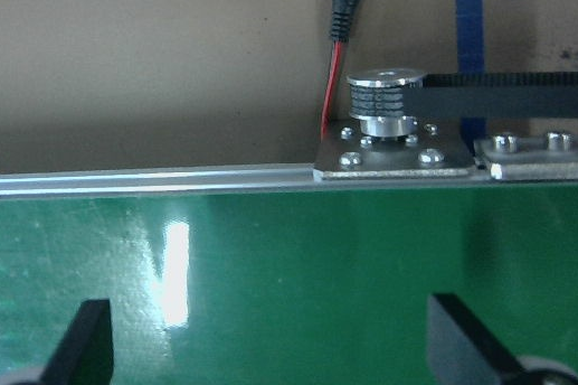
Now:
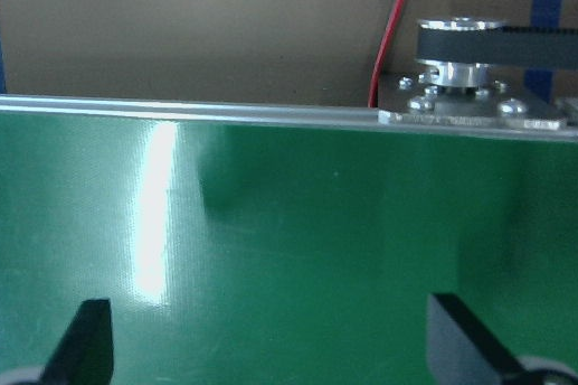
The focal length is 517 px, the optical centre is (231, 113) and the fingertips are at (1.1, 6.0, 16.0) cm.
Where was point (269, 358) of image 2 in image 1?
out of view
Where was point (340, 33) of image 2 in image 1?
[288, 88]
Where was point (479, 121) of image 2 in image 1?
[400, 173]
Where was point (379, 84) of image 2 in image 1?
[326, 134]
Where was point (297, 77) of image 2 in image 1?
[255, 131]
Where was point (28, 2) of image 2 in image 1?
[4, 83]
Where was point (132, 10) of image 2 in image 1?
[99, 82]
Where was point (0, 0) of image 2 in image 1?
out of view
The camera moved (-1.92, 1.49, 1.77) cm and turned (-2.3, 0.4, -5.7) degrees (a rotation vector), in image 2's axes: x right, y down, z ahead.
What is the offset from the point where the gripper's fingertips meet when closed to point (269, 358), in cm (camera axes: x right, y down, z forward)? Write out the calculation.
Match in image 1: out of view, so can't triangulate
Depth ≈ 17.3 cm
Right of the camera = (x - centre x) * depth / focal length = (269 - 231) * 17.3 / 517 = 1.3 cm
Down from the camera = (y - centre y) * depth / focal length = (358 - 113) * 17.3 / 517 = 8.2 cm
From the fingertips = (right, down, depth) - fingertips = (1.3, 8.2, 17.3) - (1.1, 6.0, 16.0) = (0.2, 2.2, 1.3) cm
Between the fingers? no
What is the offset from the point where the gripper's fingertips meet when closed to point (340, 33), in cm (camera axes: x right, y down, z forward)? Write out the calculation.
Match in image 1: (288, 88)
Lens distortion: small
Without the rotation = (288, 88) rotated by (2.3, -0.4, 5.7) degrees = (288, 73)
Shift in x = 288 - 340 = -52 px
Pixels from centre = 288 - 231 = 57 px
Depth = (focal length * move right - pixels from centre * move ahead) / shift = (517 * (-1.92) - 57 * 1.77) / (-52) = (-992.64 - 100.89) / (-52) = -1093.53 / (-52) = 21.0 cm
Right of the camera = (x - centre x) * depth / focal length = (340 - 231) * 21.0 / 517 = 4.4 cm
Down from the camera = (y - centre y) * depth / focal length = (33 - 113) * 21.0 / 517 = -3.2 cm
From the fingertips = (right, down, depth) - fingertips = (4.4, -3.2, 21.0) - (1.1, 6.0, 16.0) = (3.3, -9.2, 5.0) cm
Between the fingers? no
